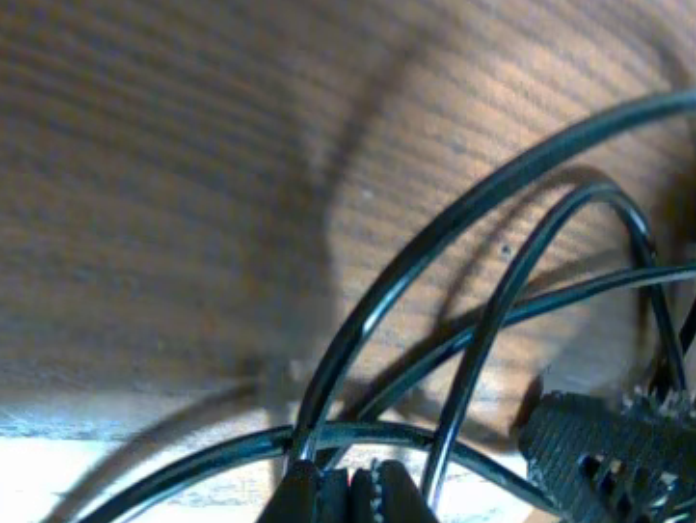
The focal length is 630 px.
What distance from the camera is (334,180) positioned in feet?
0.344

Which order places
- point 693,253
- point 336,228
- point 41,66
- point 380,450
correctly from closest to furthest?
point 41,66 → point 336,228 → point 380,450 → point 693,253

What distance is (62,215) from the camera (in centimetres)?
8.4

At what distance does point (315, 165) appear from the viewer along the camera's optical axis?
102 mm

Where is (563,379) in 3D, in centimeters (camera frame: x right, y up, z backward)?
(5.5, -3.0, -15.8)

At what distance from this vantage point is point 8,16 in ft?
0.244

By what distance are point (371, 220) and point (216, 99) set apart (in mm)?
35

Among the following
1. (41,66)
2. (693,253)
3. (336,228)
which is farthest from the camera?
(693,253)

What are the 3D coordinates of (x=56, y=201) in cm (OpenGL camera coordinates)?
(-3.9, 0.8, -8.3)

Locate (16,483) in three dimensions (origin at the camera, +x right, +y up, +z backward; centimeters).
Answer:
(-4.9, -3.3, -9.1)

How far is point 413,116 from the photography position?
11.0 cm

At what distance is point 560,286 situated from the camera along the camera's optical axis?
0.145 metres

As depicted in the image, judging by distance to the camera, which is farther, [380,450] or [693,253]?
[693,253]

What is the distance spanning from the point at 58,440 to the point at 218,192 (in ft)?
0.146

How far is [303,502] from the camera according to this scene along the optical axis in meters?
0.077

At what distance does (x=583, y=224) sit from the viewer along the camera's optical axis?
14.3 cm

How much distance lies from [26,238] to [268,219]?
0.116 ft

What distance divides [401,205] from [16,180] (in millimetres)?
62

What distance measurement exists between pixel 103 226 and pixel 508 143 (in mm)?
77

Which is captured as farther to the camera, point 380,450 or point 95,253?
point 380,450

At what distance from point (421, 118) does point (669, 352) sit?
0.359ft

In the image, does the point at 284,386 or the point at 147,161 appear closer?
the point at 147,161

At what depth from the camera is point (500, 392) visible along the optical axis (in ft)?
0.480
